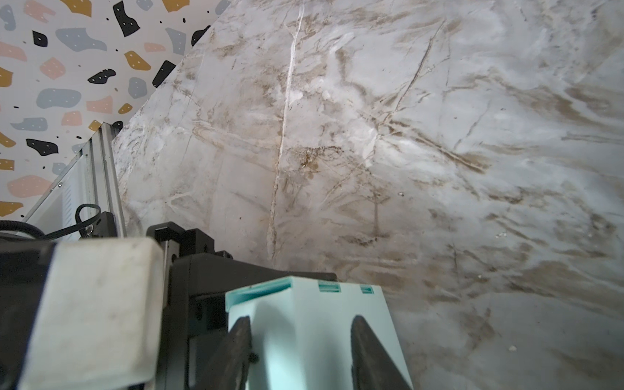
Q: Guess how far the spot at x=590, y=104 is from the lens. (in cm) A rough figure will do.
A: 16
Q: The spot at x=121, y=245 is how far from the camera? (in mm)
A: 62
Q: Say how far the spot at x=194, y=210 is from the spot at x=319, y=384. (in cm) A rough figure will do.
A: 24
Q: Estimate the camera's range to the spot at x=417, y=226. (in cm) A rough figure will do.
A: 18
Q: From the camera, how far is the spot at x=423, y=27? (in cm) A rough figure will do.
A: 23
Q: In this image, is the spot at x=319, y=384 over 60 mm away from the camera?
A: Yes
